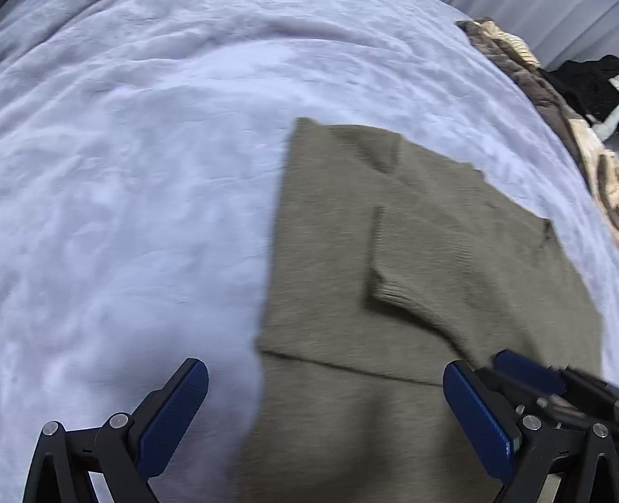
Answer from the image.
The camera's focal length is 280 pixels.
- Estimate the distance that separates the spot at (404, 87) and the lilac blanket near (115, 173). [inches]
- They're about 11.9 inches apart.
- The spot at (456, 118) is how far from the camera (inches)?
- 11.5 inches from the camera.
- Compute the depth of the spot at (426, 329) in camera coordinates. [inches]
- About 6.5 inches.
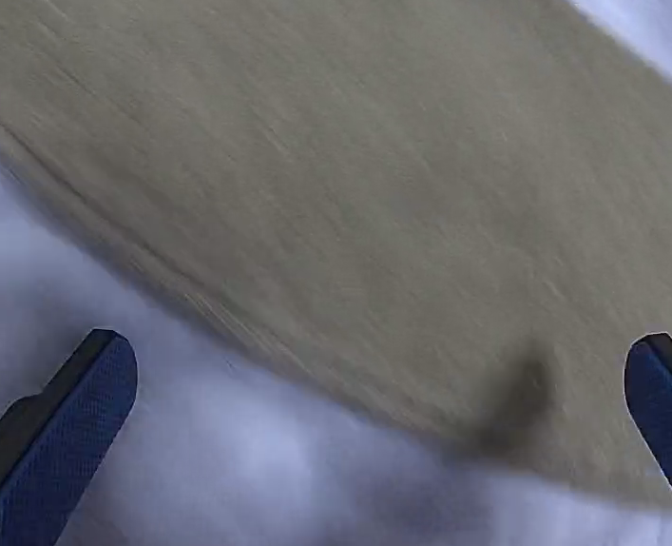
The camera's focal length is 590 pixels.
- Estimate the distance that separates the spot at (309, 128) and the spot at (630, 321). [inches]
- They're about 4.2 inches apart.
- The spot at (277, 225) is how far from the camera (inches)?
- 5.0 inches from the camera.
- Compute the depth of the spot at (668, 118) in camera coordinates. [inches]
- About 6.9 inches.
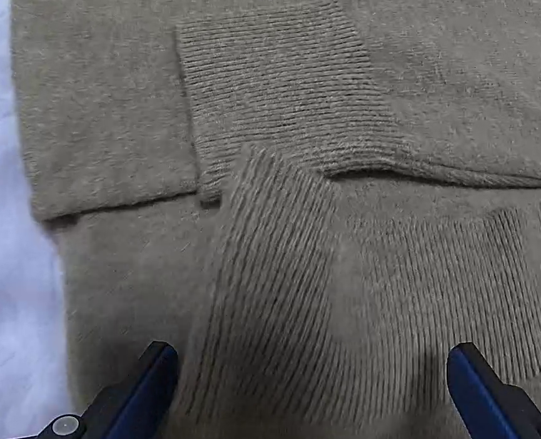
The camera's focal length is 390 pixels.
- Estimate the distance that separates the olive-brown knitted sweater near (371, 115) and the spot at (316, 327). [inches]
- They're about 3.3 inches apart.
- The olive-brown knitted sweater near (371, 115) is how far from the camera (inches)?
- 5.7 inches from the camera.
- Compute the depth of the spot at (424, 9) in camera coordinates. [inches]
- About 6.6 inches.
